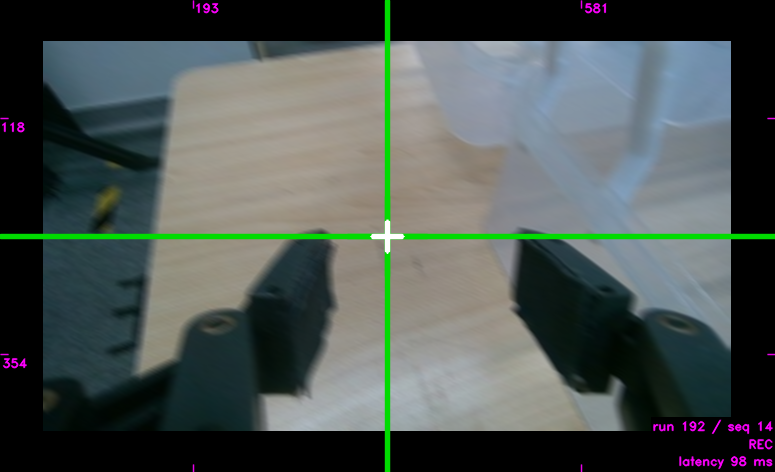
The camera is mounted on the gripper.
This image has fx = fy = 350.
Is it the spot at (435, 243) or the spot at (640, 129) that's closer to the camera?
The spot at (640, 129).

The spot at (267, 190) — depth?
27.4 cm.

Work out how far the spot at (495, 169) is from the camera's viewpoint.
28.8 cm.

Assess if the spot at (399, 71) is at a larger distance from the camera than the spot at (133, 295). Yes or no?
No.

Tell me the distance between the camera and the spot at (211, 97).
34.8 cm.

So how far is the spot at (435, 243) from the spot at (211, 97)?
27.3 cm.

